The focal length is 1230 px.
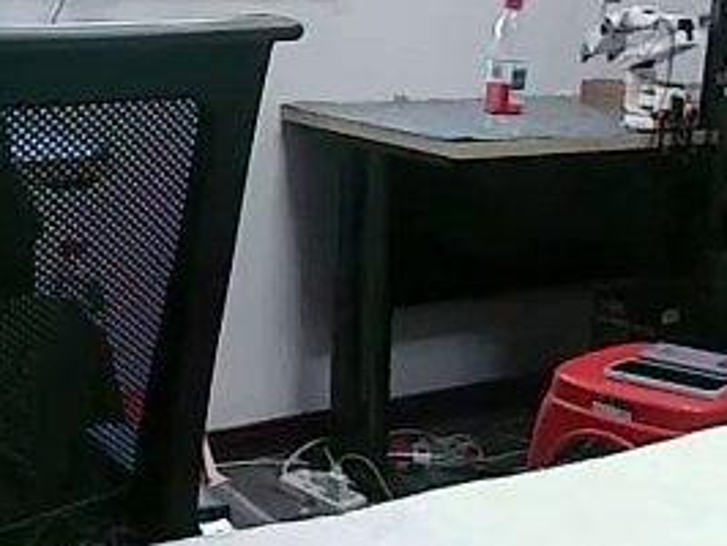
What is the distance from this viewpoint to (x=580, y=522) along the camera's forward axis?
50.4 cm

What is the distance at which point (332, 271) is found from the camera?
250.1 cm

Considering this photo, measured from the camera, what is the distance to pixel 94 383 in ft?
2.110

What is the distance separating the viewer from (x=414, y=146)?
6.530 ft

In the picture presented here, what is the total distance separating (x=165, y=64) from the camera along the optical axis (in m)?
0.547

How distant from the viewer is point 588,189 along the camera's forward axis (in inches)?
101.05

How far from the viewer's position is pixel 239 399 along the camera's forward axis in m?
2.458

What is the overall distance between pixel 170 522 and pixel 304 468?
1641 mm

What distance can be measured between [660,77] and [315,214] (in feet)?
2.246

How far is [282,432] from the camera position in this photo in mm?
2519

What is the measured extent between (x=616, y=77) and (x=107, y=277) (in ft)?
6.907

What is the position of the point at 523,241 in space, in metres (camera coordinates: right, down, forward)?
(0.322, -0.062, 2.541)

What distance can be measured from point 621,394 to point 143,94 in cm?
127.0

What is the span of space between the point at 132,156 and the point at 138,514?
239mm

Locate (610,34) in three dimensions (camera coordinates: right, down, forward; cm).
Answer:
(47.2, -45.7, 246.1)

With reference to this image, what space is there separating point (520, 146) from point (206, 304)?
4.452ft

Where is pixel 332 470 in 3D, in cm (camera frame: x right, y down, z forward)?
(-5.9, 37.6, 232.4)

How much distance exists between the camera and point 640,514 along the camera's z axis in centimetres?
51.4
